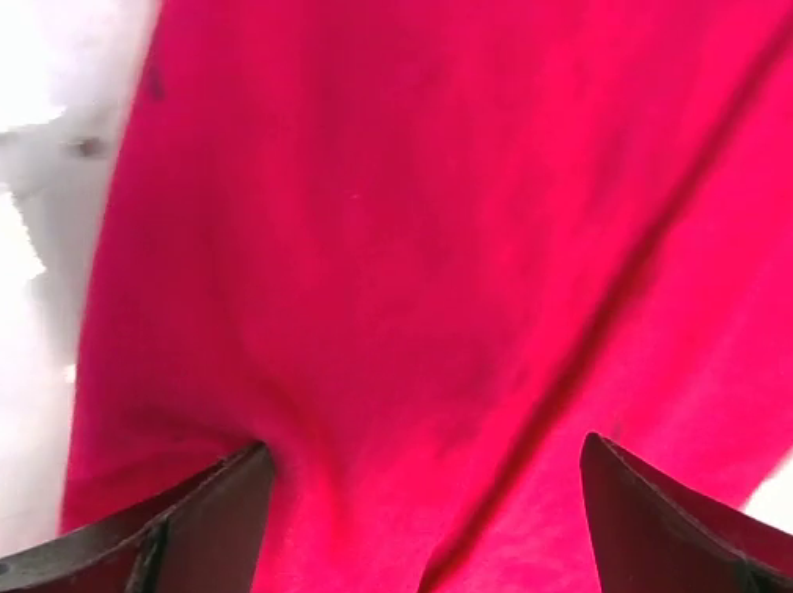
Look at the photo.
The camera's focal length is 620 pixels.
| the cloth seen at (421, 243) from gripper fingertips | 0.050 m |
